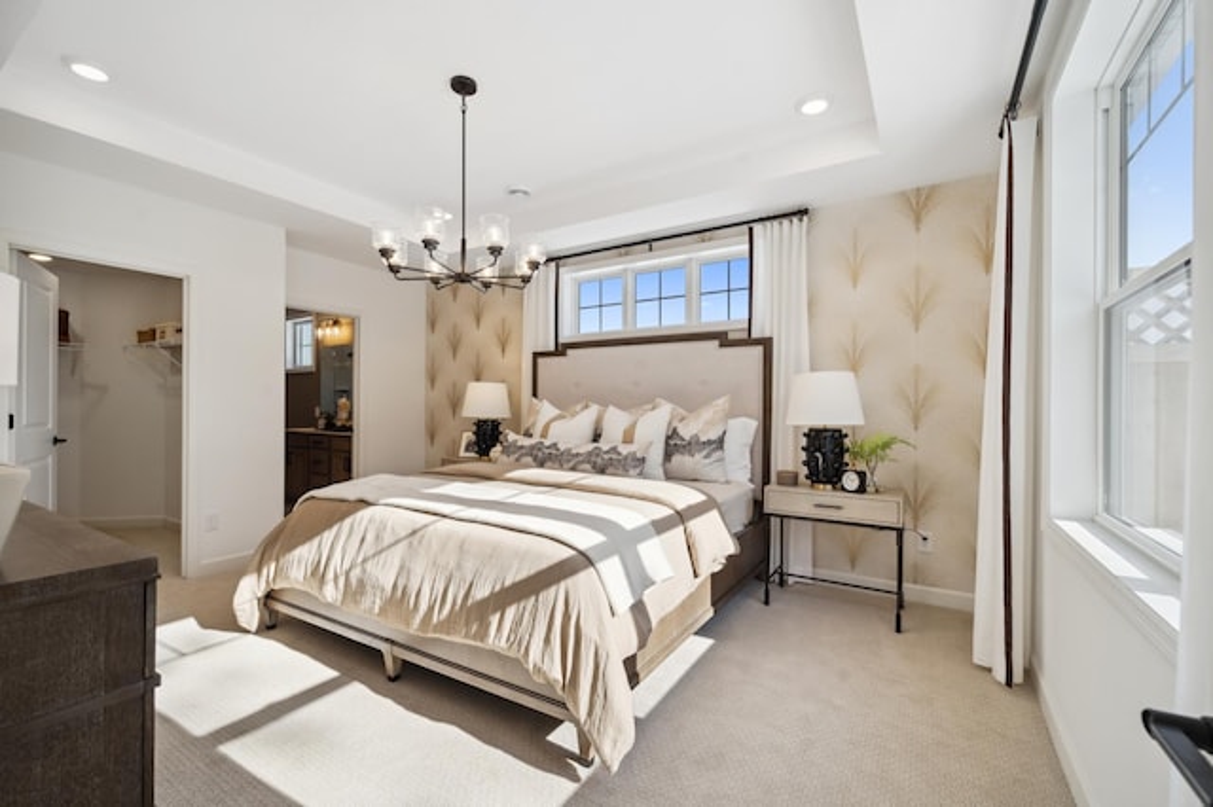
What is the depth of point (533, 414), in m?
4.305
